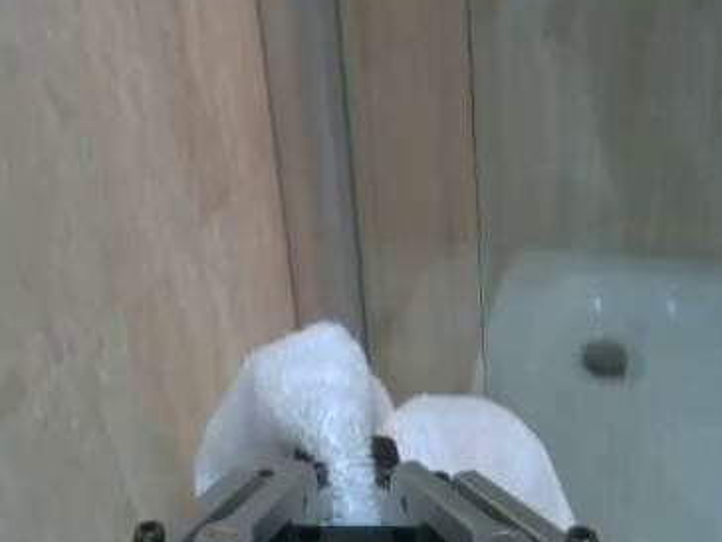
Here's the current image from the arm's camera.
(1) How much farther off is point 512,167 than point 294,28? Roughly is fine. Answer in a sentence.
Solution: From the viewpoint, point 512,167 is farther than point 294,28 by approximately 801 mm.
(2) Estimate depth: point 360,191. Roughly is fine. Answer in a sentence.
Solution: In camera coordinates, point 360,191 has a depth of 416 mm.
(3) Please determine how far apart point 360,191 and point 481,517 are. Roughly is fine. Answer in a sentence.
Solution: The direct distance between point 360,191 and point 481,517 works out to 292 mm.
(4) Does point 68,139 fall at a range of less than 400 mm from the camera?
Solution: yes
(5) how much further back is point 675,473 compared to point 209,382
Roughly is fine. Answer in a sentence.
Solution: Taking point 209,382 as the reference, point 675,473 is farther away by 538 mm.
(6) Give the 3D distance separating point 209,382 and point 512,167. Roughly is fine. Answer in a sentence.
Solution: In the real scene, point 209,382 and point 512,167 are separated by 907 mm, point to point.
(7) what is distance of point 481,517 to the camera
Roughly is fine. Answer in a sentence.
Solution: From the viewpoint of this photo, point 481,517 is 135 mm away.
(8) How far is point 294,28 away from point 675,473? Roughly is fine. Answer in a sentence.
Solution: The real-world distance between point 294,28 and point 675,473 is approximately 760 mm.
